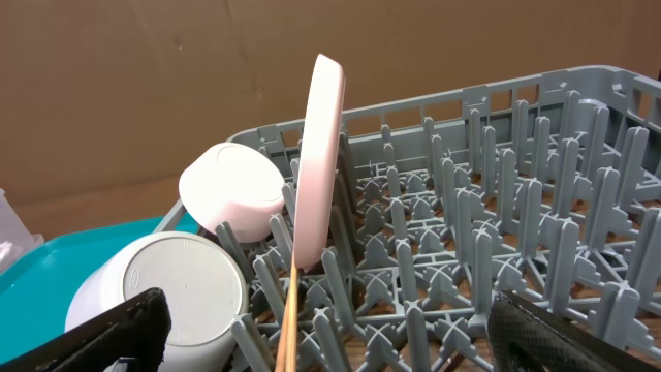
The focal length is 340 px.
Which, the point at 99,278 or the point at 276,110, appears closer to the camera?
the point at 99,278

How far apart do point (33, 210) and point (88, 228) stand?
0.25 metres

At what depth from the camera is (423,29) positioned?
1.693 ft

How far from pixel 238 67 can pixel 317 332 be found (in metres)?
0.49

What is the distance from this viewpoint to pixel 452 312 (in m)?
0.26

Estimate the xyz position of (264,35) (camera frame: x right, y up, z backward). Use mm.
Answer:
(-101, 239, -536)

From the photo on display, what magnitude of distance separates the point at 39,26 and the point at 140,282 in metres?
0.58

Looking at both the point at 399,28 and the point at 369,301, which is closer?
the point at 369,301

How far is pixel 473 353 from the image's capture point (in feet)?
0.75

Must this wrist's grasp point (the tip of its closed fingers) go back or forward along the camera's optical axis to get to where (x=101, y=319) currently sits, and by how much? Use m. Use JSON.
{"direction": "back", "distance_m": 0.023}

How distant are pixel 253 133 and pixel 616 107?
0.44 m

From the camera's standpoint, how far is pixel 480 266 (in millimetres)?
226

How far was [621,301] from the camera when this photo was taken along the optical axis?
163 mm

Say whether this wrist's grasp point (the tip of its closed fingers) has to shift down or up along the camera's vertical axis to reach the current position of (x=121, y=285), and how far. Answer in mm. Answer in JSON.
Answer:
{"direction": "down", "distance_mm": 28}

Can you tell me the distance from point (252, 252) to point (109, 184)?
0.52 meters

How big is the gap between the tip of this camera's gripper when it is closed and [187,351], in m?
0.15

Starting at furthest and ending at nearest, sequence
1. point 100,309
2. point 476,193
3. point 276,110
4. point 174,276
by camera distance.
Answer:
point 276,110
point 476,193
point 174,276
point 100,309

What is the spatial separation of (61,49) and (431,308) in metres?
0.70

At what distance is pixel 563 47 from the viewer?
1.689 feet

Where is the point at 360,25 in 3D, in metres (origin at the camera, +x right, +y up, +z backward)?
(0.052, 0.248, -0.519)

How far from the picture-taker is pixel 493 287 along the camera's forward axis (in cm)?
26.4

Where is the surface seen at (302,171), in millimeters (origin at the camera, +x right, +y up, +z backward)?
(-17, 9, -224)

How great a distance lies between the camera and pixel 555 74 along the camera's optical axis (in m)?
0.40

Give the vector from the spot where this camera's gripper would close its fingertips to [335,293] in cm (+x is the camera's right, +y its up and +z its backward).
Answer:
(0.6, -4.8, -15.9)

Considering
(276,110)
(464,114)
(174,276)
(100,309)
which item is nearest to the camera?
(100,309)

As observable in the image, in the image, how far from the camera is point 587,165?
1.200 feet
